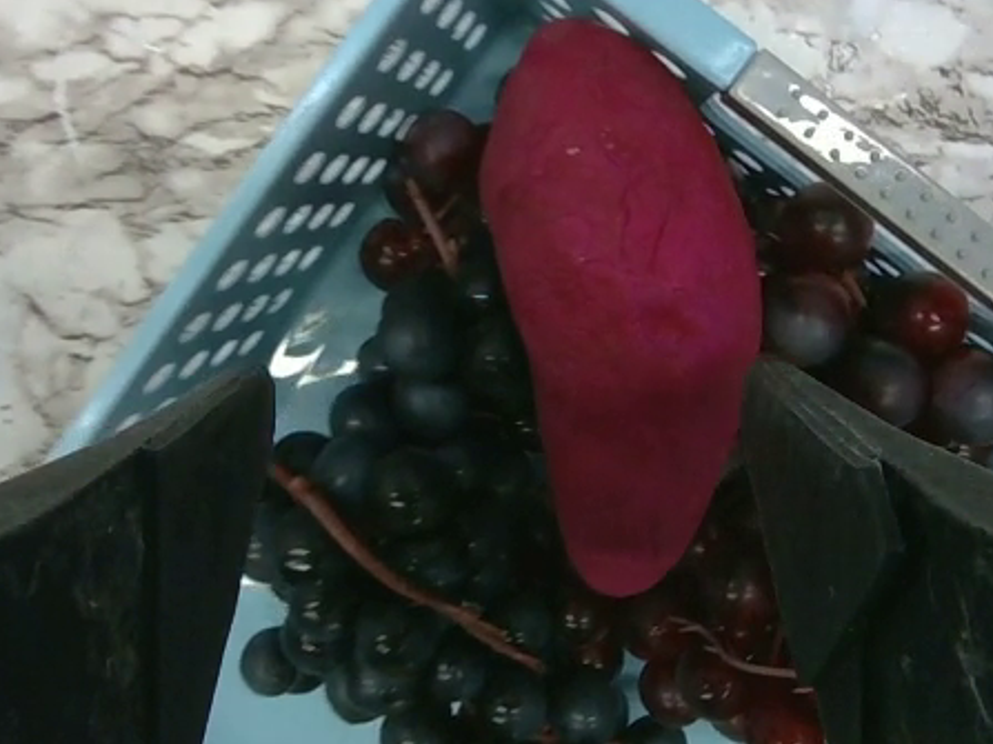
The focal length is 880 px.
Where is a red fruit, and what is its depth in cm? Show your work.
Location: (920, 312)
Edges: (879, 287), (964, 335)
Size in pixels = sqrt((964 - 879)**2 + (335 - 287)**2) = 98 px
Actual size ~ 2.0 cm
Distance from the camera = focal length * actual size / size in pixels = 880 * 2.0 / 98 = 18.0 cm
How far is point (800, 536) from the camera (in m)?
0.118
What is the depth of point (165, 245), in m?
0.263
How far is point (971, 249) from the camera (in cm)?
16.8
